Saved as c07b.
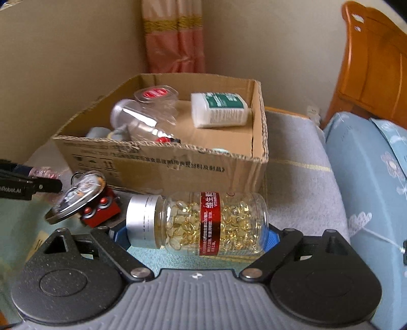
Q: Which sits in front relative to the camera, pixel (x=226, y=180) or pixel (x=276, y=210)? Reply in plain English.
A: Pixel (x=226, y=180) is the nearer one.
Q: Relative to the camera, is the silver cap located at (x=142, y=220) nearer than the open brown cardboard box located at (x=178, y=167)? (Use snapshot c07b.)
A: Yep
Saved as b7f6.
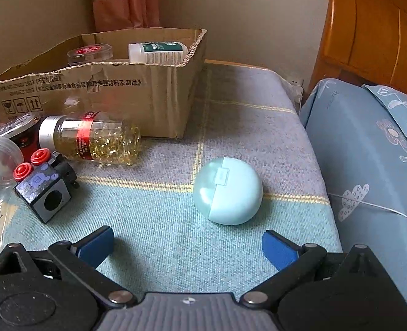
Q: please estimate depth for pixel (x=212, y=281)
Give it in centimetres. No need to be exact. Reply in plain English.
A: It's about 13 centimeters away.
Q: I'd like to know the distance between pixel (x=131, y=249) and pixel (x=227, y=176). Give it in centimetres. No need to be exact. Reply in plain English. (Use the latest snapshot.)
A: Somewhere around 8 centimeters.
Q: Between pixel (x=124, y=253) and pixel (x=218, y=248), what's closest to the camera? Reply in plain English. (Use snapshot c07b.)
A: The closer one is pixel (x=124, y=253).
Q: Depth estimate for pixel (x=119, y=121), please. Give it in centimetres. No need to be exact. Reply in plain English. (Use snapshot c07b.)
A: It's about 25 centimeters away.
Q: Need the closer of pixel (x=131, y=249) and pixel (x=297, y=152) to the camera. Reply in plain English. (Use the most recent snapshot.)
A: Pixel (x=131, y=249), I think.
